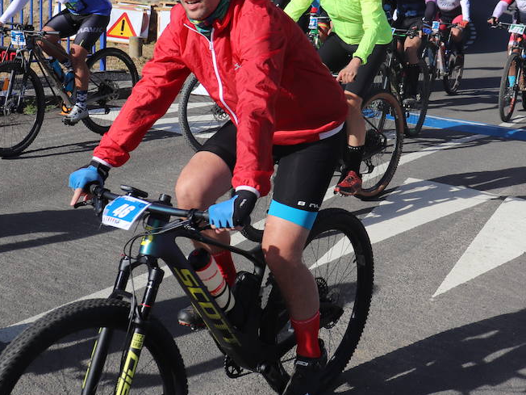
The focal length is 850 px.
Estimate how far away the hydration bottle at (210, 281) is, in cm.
318.0
